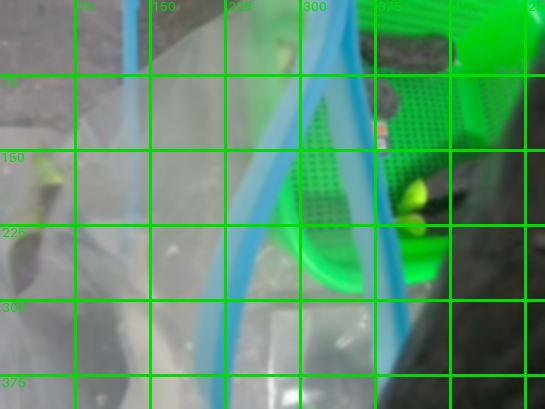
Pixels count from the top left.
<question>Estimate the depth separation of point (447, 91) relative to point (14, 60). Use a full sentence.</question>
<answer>Depth-wise, point (447, 91) exceeds point (14, 60) by 23.4 centimeters.</answer>
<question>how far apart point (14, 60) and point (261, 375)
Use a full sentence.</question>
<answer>A straight line from point (14, 60) to point (261, 375) would be 30.1 centimeters long.</answer>
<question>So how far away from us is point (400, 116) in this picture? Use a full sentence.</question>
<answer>The photo places point (400, 116) at a depth of 51.0 centimeters.</answer>
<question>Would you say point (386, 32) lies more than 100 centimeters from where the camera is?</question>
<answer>No</answer>
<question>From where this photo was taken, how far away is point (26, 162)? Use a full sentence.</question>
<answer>From the lens, point (26, 162) is about 31.7 centimeters away.</answer>
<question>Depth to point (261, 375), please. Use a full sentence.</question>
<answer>Measured from the camera, point (261, 375) is 37.8 centimeters away.</answer>
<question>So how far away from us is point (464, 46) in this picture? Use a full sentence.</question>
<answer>Looking through the camera, point (464, 46) is about 56.2 centimeters away.</answer>
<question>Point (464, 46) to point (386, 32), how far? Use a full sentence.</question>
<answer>The real-world distance between point (464, 46) and point (386, 32) is approximately 11.9 centimeters.</answer>
